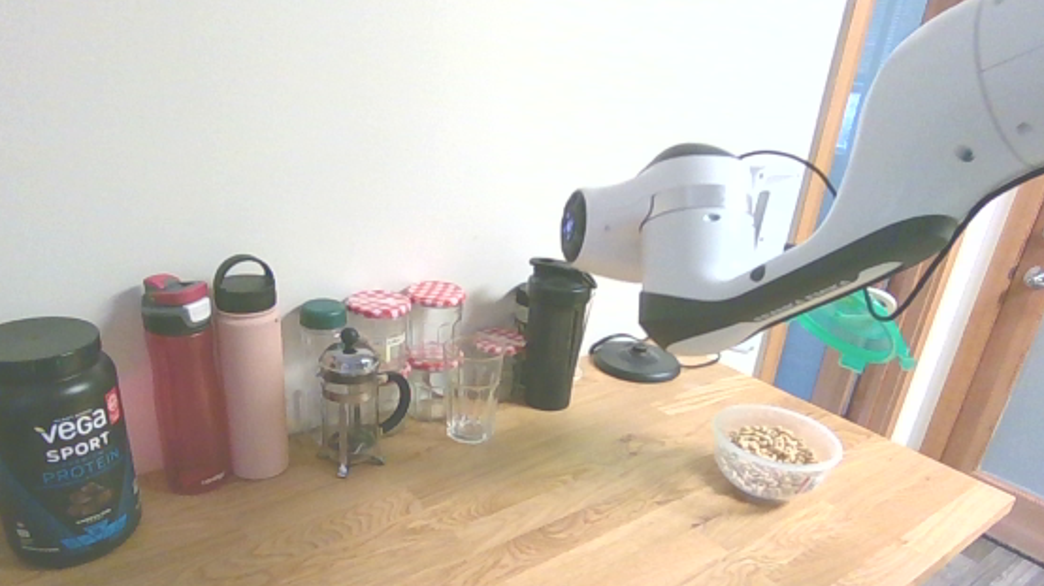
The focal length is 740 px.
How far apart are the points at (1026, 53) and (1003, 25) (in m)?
0.021
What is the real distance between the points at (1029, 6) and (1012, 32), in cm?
1.3
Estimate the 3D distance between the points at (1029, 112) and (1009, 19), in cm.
4.9
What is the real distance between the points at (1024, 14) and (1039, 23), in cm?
1.1
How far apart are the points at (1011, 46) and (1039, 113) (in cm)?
3.8
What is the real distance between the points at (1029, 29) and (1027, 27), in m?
0.002
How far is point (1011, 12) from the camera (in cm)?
38.9
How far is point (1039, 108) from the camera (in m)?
0.389
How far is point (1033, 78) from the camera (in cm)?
38.3
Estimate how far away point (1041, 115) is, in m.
0.391
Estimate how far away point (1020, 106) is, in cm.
39.4
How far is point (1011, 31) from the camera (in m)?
0.387
